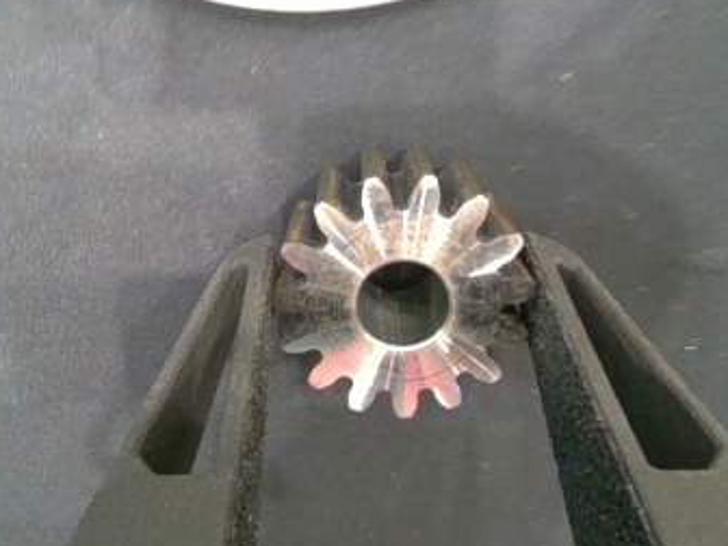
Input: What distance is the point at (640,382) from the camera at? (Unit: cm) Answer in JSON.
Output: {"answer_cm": 9}
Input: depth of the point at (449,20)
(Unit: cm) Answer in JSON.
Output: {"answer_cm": 12}
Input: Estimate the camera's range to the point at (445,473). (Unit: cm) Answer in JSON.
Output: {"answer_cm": 16}
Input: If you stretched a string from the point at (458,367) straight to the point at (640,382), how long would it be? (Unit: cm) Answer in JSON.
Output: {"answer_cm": 3}
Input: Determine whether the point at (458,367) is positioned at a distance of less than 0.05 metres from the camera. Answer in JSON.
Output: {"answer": false}
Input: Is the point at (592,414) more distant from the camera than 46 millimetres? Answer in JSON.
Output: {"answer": true}
